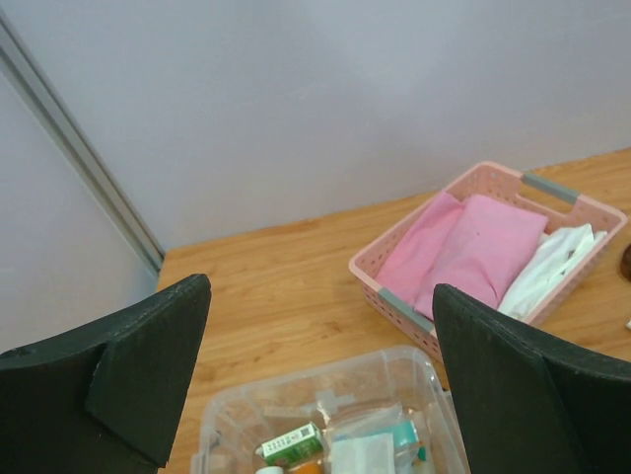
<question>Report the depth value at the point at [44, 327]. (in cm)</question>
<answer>44.9 cm, roughly.</answer>
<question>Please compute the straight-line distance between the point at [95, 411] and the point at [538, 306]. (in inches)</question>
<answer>Best guess: 17.1 in.</answer>
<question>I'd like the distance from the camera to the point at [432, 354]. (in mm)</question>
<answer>Estimated at 469 mm.</answer>
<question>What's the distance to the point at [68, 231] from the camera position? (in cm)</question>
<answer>About 52.1 cm.</answer>
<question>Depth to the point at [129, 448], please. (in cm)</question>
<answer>Roughly 9.0 cm from the viewpoint.</answer>
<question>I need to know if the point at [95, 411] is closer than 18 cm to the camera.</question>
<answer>yep</answer>
